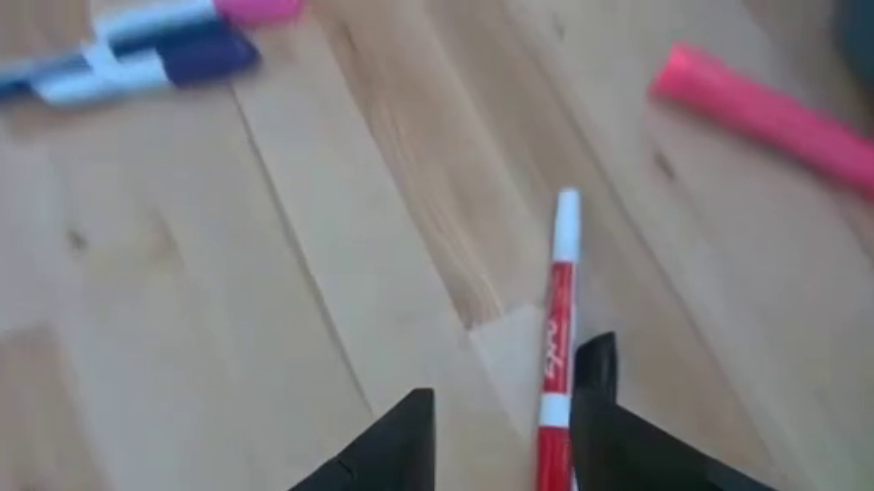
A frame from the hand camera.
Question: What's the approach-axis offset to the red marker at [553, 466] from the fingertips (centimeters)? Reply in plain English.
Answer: The forward distance from the fingertips along the gripper's pointing direction to the red marker at [553, 466] is 6.4 centimeters.

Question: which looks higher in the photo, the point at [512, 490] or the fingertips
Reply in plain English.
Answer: The fingertips are higher in the photo.

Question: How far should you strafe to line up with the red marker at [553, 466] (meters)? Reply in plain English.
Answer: The off-center distance of the red marker at [553, 466] from the gripper centerline is 0.024 meters to the right.

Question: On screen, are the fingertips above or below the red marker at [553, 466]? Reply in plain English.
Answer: The fingertips appear above the red marker at [553, 466] in the picture.

